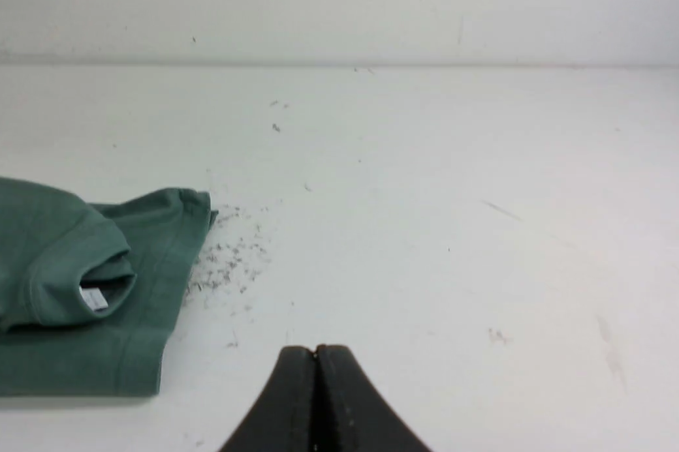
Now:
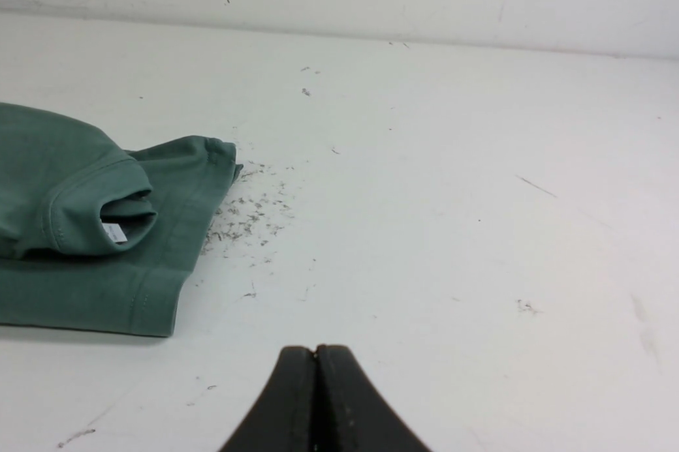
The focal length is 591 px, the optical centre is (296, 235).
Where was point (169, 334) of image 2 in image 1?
[155, 392]
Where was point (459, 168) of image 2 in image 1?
[427, 196]
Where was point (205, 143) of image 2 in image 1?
[180, 195]
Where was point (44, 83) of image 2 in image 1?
[17, 138]
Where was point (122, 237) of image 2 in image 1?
[103, 303]
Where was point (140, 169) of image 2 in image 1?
[117, 231]
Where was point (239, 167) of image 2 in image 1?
[215, 213]
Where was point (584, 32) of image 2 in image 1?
[539, 46]
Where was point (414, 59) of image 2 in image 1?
[378, 85]
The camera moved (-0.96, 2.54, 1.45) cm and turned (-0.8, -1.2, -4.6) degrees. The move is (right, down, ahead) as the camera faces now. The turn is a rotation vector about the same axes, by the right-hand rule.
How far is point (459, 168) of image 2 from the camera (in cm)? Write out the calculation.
In image 1: (427, 196)
Lens distortion: small
Without the rotation = (427, 196) rotated by (0.8, 1.2, 4.6) degrees = (443, 199)
Parallax in y = 199 - 168 = 31 px
Pixels from centre = 199 - 235 = -36 px
Depth = (focal length · move down - pixels from centre · move ahead) / parallax = (591 · 2.54 - (-36) · 1.45) / 31 = (1501.14 - (-52.2)) / 31 = 1553.34 / 31 = 50.1 cm
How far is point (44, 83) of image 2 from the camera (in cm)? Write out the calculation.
In image 1: (17, 138)
Lens distortion: small
Without the rotation = (17, 138) rotated by (0.8, 1.2, 4.6) degrees = (40, 109)
Parallax in y = 109 - 83 = 26 px
Pixels from centre = 109 - 235 = -126 px
Depth = (focal length · move down - pixels from centre · move ahead) / parallax = (591 · 2.54 - (-126) · 1.45) / 26 = (1501.14 - (-182.7)) / 26 = 1683.84 / 26 = 64.8 cm
